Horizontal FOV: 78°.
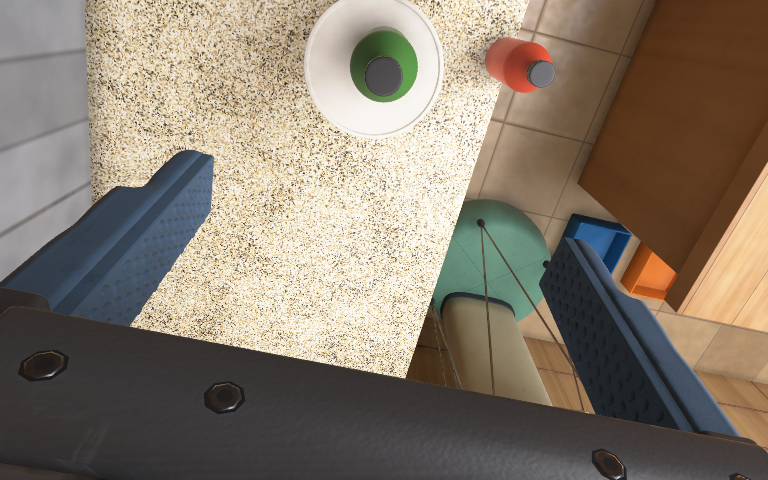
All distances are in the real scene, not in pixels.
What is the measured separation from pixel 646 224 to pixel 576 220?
0.48 meters

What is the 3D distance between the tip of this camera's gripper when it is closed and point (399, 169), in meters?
0.77

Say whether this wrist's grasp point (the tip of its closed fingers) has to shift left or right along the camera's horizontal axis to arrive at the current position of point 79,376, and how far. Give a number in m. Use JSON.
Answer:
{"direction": "left", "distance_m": 0.037}

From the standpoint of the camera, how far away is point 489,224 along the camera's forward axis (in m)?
1.73

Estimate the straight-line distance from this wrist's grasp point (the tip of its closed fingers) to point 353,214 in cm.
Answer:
80.3

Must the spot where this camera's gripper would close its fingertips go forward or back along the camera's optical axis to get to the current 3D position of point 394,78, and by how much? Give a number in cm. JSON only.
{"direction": "forward", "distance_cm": 26.6}

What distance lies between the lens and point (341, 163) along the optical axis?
906 mm

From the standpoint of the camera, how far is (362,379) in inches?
2.55

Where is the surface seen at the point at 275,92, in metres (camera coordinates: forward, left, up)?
(0.850, 0.194, 0.264)

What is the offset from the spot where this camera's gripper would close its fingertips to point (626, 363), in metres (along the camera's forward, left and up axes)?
(-0.043, -0.055, -0.034)

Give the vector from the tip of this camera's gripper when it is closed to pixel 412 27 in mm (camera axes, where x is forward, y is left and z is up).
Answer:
(451, -35, 265)

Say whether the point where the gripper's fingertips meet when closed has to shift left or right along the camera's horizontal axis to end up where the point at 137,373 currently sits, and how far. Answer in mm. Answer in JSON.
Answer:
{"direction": "left", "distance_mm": 31}

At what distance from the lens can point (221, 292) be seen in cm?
103.3

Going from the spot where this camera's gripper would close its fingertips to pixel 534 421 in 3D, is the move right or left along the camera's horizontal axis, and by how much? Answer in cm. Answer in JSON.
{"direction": "right", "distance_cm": 2.0}

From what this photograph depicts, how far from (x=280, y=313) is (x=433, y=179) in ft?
1.48

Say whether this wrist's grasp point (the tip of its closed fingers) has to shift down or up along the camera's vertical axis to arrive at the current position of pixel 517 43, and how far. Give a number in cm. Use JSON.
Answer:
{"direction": "up", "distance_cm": 28.3}

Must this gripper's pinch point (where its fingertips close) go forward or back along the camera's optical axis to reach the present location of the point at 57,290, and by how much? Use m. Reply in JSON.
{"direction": "back", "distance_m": 0.072}

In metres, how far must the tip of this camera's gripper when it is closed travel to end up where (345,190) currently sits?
0.79

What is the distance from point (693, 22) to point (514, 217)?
31.04 inches

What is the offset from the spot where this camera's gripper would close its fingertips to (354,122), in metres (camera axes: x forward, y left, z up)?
(0.503, 0.042, 0.157)
